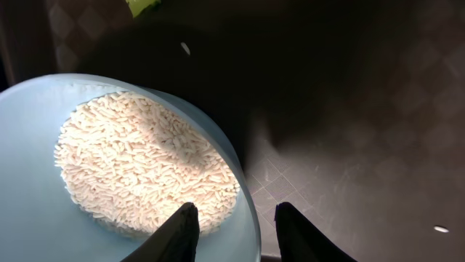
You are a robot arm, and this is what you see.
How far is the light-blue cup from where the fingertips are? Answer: 9.7 centimetres.
